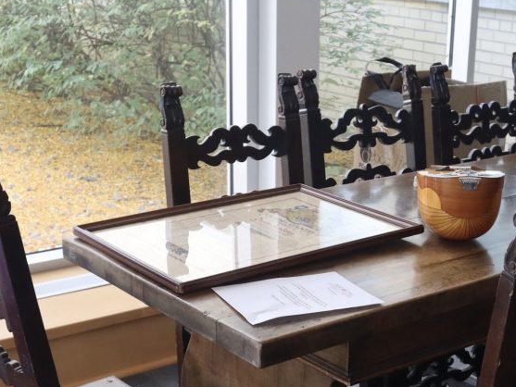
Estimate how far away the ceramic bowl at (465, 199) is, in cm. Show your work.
Opposite edges: (416, 196), (502, 196)
Actual span ≈ 17.5 cm
Span in the image = 502 - 416 = 86 px
Focal length ≈ 980 px
Depth = focal length × actual span / span in the image = 980 × 17.5 / 86 = 199.4 cm
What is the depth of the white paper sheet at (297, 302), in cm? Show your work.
Opposite edges: (212, 289), (381, 303)
Actual span ≈ 29.5 cm
Span in the image = √((381 - 212)² + (303 - 289)²) = 170 px
Depth = focal length × actual span / span in the image = 980 × 29.5 / 170 = 170.1 cm
